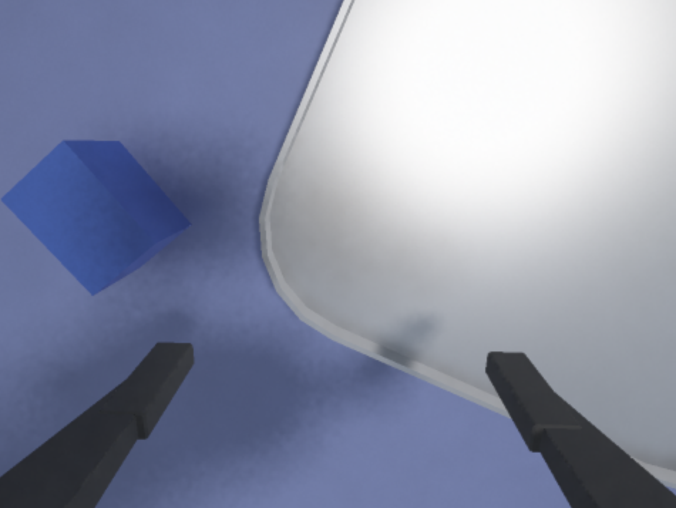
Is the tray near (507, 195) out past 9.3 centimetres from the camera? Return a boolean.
True
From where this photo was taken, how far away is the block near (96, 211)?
13.2 centimetres
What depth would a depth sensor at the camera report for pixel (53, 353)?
18.1 centimetres
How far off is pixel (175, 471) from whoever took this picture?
19.4 centimetres
